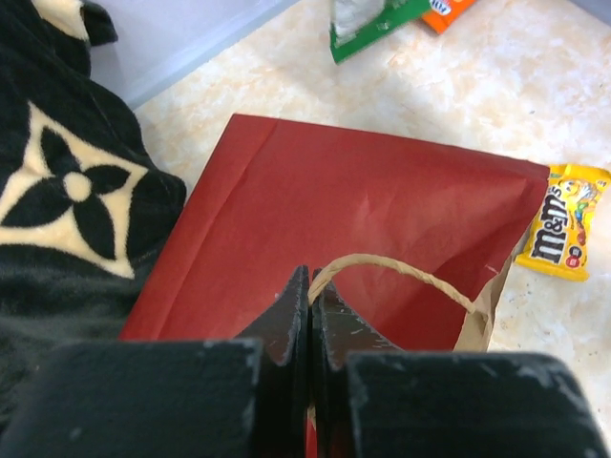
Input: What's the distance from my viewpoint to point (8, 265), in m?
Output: Roughly 0.266 m from the viewpoint.
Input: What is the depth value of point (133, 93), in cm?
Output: It's roughly 50.4 cm from the lens.
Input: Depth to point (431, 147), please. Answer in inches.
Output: Roughly 9.5 in from the viewpoint.
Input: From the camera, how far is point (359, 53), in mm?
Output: Estimated at 493 mm.
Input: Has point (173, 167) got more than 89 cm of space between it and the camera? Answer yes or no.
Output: no
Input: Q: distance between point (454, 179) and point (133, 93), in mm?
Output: It comes to 460 mm.
